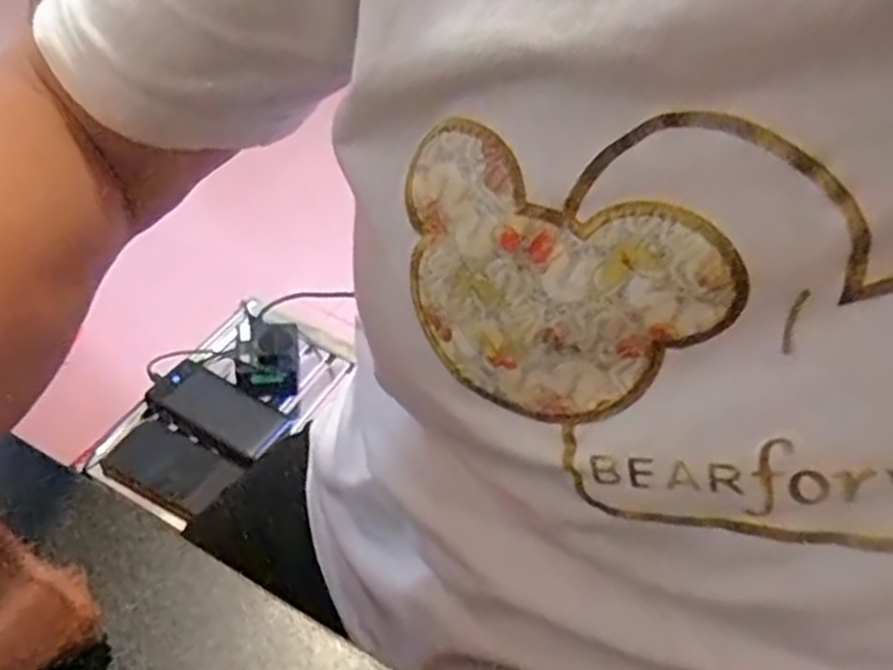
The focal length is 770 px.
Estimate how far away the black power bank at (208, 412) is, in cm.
85.6
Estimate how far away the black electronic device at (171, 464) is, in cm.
81.7
